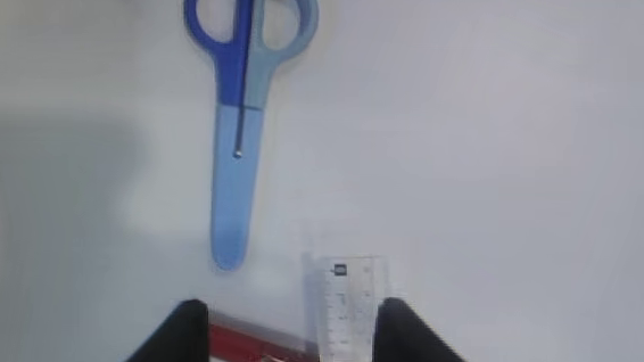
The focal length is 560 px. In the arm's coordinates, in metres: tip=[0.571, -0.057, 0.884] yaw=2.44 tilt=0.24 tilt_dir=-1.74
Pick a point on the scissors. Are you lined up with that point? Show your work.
Scissors: at (246, 64)
Spot straight below the gripper: (320, 220)
Gap right in the picture: about -0.031 m
Gap up in the picture: about 0.064 m
Picture right, in the arm's axes = (cos(yaw), sin(yaw)) = (cos(2.44), sin(2.44)) = (-0.764, 0.645)
Picture up, in the arm's axes = (-sin(yaw), cos(yaw)) = (-0.645, -0.764)
Move = gap right * picture right + gap up * picture up = -0.031 * (-0.764, 0.645) + 0.064 * (-0.645, -0.764) = (-0.018, -0.069) m
New position = tip + move = (0.571, -0.057) + (-0.018, -0.069) = (0.553, -0.126) m
Length of the move = sqrt((-0.018)^2 + (-0.069)^2) = 0.071 m
Lined up (within 0.02 m)? 0.071 >= 0.02, so no
